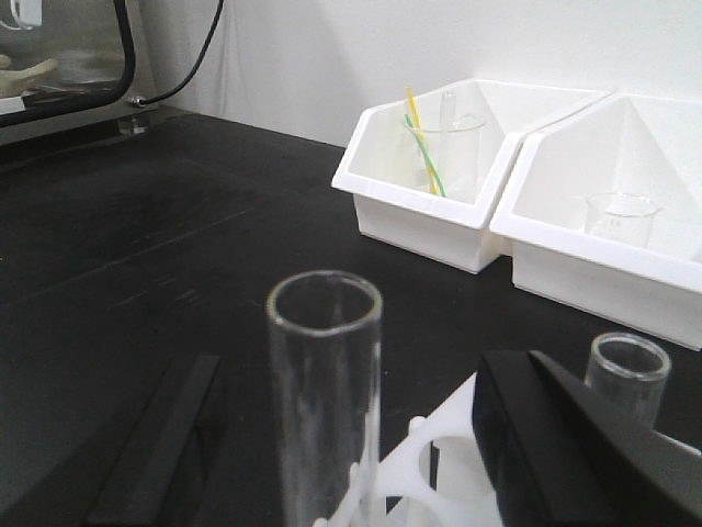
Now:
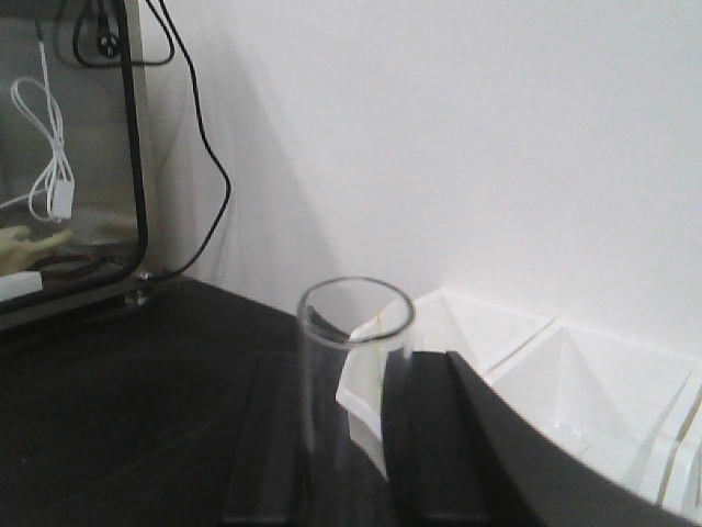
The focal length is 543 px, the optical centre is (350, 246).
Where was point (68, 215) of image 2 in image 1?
[38, 22]
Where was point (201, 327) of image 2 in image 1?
[203, 152]
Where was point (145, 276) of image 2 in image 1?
[136, 100]
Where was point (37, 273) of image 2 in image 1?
[19, 98]
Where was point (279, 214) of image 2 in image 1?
[280, 15]
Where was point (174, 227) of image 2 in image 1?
[168, 52]
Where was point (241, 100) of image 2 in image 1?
out of view
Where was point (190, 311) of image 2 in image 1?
[191, 139]
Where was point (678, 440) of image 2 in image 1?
out of view
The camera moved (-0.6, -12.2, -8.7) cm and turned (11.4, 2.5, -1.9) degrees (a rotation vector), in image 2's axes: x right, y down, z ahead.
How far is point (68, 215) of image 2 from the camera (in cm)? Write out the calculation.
Match in image 1: (38, 22)
Lens distortion: small
Corrected for the turn = (38, 22) rotated by (-11.4, -2.5, 1.9) degrees = (32, 126)
Shift in y = 126 - 215 = -89 px
Pixels from centre = 126 - 246 = -120 px
Depth = (focal length * move down - pixels from centre * move ahead) / shift = (543 * (-12.2) - (-120) * (-8.7)) / (-89) = (-6624.6 - 1044) / (-89) = -7668.6 / (-89) = 86.2 cm
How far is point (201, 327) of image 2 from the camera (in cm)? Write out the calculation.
Match in image 1: (203, 152)
Lens distortion: small
Corrected for the turn = (203, 152) rotated by (-11.4, -2.5, 1.9) degrees = (181, 255)
Shift in y = 255 - 327 = -72 px
Pixels from centre = 255 - 246 = 9 px
Depth = (focal length * move down - pixels from centre * move ahead) / shift = (543 * (-12.2) - 9 * (-8.7)) / (-72) = (-6624.6 - (-78.3)) / (-72) = -6546.3 / (-72) = 90.9 cm
